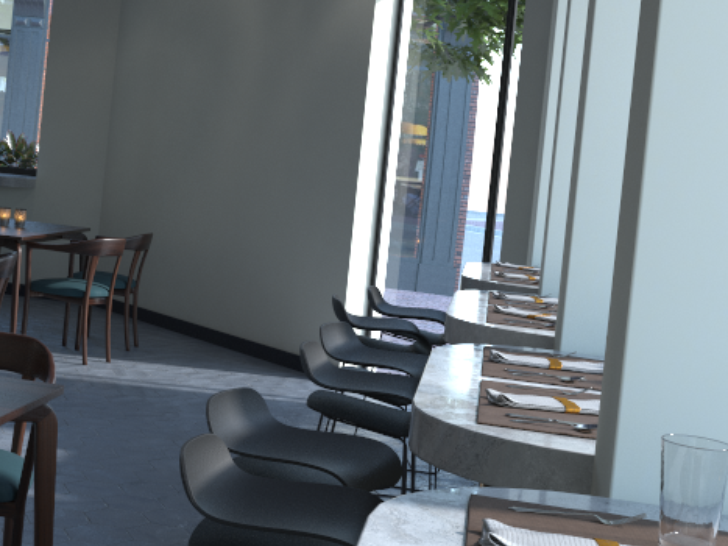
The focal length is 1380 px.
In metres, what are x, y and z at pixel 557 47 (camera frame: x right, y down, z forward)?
(0.91, -1.07, 6.64)

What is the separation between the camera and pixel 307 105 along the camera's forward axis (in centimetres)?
923

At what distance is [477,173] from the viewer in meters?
8.29

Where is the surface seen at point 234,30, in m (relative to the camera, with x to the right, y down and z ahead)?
(-0.93, -1.76, 9.93)

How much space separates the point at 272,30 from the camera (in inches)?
377

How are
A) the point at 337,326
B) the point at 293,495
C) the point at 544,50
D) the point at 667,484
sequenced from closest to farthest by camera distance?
the point at 667,484
the point at 293,495
the point at 337,326
the point at 544,50

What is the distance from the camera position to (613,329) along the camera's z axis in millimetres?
2123

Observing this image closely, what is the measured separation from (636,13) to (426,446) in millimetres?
1504

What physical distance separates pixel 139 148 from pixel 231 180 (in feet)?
4.46

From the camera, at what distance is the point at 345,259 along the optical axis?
888 cm

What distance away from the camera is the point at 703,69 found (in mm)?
1900

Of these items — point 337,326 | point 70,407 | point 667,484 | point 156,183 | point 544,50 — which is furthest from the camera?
point 156,183

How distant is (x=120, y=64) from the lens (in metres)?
11.2

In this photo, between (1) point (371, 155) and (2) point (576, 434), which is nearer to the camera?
(2) point (576, 434)

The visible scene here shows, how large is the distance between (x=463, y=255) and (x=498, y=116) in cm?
85

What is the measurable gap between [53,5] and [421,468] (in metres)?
6.25

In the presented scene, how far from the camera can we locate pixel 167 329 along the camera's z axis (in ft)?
34.3

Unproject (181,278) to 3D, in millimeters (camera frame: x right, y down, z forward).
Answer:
(-1371, 44, 10371)

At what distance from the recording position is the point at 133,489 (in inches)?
222

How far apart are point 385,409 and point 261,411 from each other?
96 centimetres

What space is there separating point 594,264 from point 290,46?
20.2ft

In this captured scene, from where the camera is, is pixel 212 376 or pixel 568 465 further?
pixel 212 376

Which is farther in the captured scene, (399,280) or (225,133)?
(225,133)
